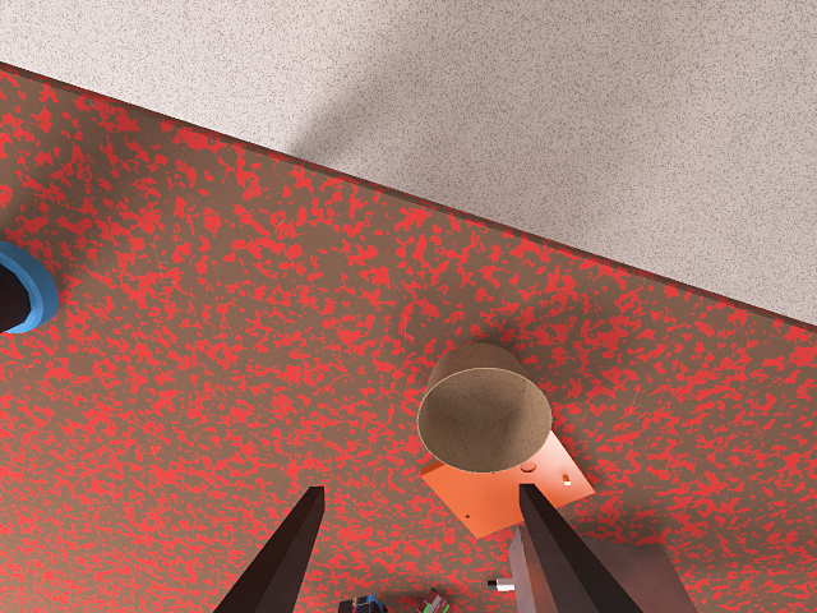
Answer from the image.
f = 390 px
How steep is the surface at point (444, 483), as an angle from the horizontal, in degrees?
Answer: 0
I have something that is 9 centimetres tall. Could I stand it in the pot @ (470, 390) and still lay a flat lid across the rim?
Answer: no
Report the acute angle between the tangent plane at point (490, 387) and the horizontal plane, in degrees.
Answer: 0
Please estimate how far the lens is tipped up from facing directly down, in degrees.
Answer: 24
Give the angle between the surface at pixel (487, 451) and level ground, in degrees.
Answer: 80
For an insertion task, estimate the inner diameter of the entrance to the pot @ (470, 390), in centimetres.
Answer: 11
